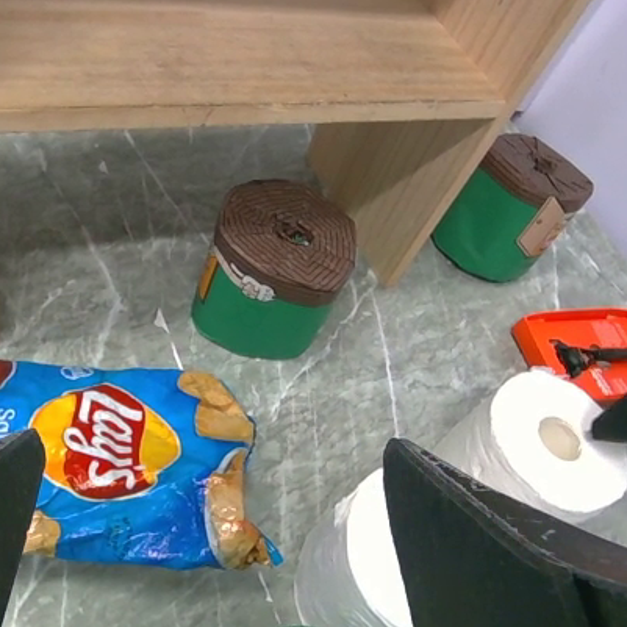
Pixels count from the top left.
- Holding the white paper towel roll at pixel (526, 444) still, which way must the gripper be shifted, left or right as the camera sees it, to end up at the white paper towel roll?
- right
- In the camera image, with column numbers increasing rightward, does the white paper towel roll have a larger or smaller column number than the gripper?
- larger
